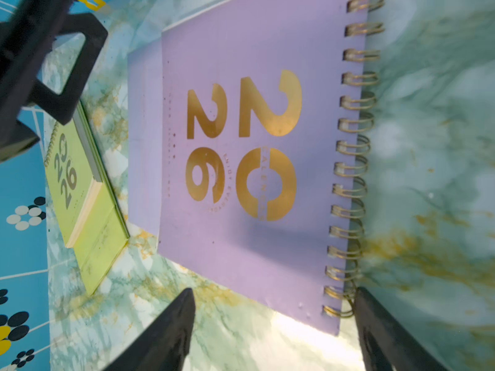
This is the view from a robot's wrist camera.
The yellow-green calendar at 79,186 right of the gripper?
No
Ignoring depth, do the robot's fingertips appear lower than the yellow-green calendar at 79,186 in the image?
Yes
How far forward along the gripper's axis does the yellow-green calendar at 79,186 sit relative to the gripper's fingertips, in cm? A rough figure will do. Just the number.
16
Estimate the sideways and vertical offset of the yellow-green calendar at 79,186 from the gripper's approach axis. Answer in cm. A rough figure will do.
left 24, down 3
